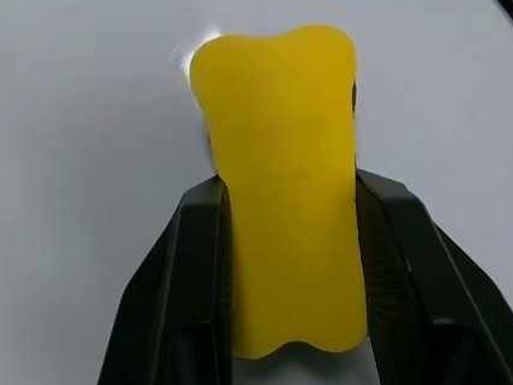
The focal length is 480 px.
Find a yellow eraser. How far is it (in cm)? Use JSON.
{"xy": [275, 95], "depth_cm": 9.7}
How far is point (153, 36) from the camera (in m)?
0.140
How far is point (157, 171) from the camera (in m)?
0.126
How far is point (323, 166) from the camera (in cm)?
9.3
